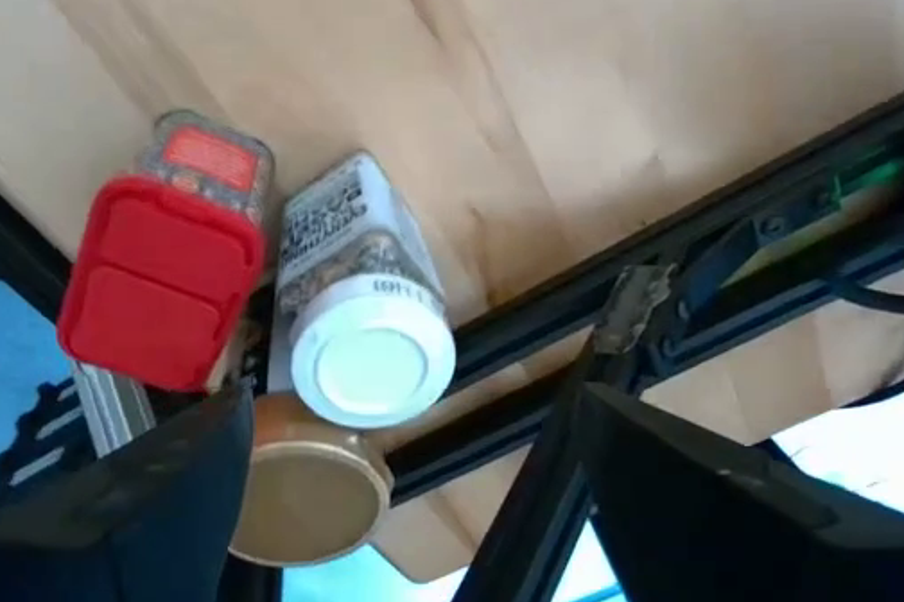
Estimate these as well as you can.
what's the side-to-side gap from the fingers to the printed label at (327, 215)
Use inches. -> The left/right displacement of the printed label at (327, 215) relative to the tool tip is 1.0 in to the left.
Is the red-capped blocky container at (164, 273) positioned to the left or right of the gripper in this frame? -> The red-capped blocky container at (164, 273) lies to the gripper's left.
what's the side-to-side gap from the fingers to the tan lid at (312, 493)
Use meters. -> To line the gripper up with the tan lid at (312, 493), it needs to move 0.030 m to the left.
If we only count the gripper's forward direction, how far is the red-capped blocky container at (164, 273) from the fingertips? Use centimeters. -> Projected onto the approach axis, the distance from the fingertips to the red-capped blocky container at (164, 273) comes to 7.4 cm.
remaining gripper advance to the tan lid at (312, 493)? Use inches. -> The gripper's remaining advance to be level with the tan lid at (312, 493) is 2.5 in.
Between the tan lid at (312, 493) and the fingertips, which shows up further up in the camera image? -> The fingertips are further up in the camera image.
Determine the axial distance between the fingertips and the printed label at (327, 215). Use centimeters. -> The approach-axis offset between the TCP and the printed label at (327, 215) is 10.7 cm.
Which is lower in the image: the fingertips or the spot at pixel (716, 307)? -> The fingertips are lower in the image.
